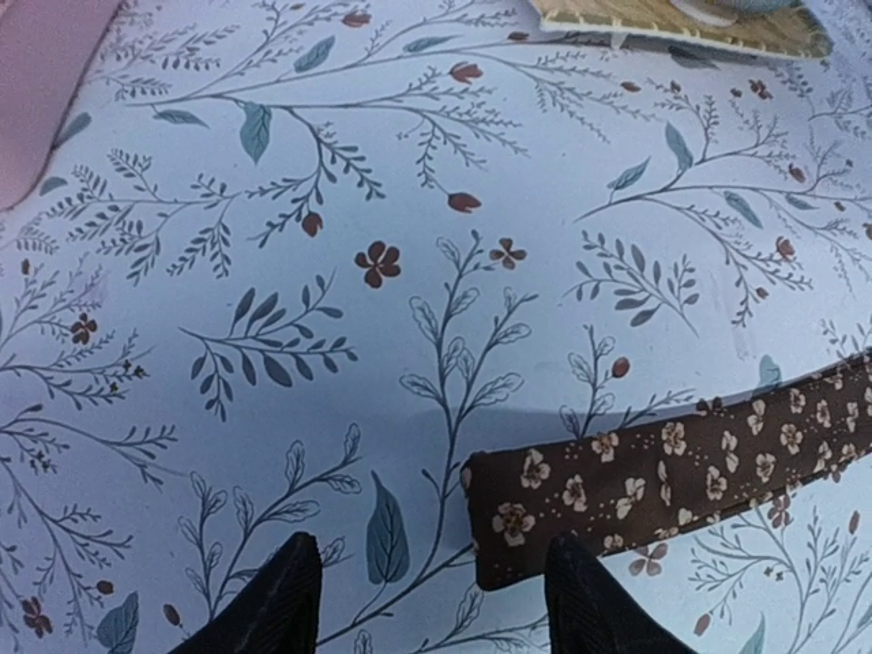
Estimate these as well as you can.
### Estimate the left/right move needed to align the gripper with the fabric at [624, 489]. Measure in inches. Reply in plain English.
2.2 inches to the right or so.

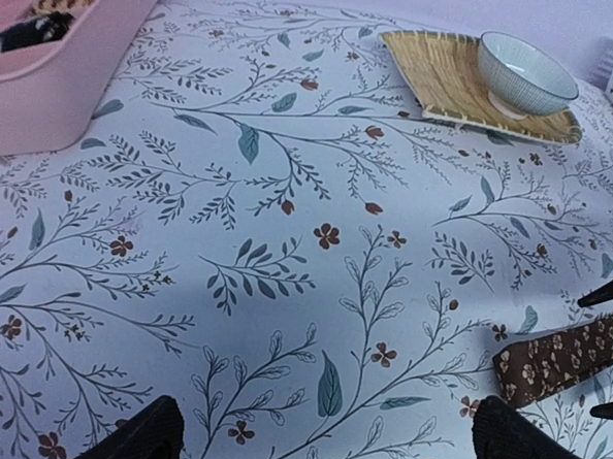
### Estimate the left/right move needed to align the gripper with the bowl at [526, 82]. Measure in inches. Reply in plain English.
6.7 inches to the right or so.

